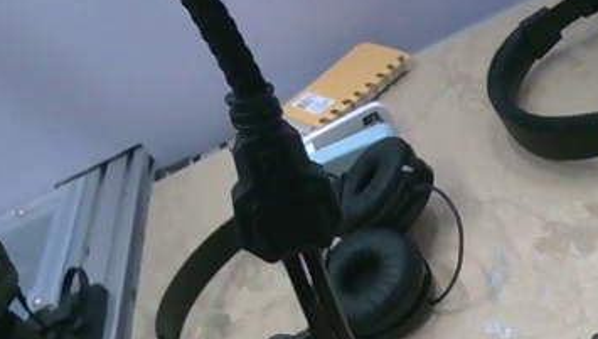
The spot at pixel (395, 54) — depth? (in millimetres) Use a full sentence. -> Measured from the camera, the spot at pixel (395, 54) is 643 millimetres away.
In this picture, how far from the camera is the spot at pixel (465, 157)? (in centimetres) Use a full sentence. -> The estimated depth of the spot at pixel (465, 157) from the camera is 50.7 centimetres.
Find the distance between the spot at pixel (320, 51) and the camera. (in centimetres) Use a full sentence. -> In this image, the depth of the spot at pixel (320, 51) is roughly 71.5 centimetres.
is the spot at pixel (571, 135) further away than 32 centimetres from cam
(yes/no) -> yes
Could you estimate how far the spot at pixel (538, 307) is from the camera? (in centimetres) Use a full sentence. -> In this image, the depth of the spot at pixel (538, 307) is roughly 37.7 centimetres.
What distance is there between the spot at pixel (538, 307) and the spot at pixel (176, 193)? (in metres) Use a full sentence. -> The estimated distance from the spot at pixel (176, 193) to the spot at pixel (538, 307) is 0.382 metres.
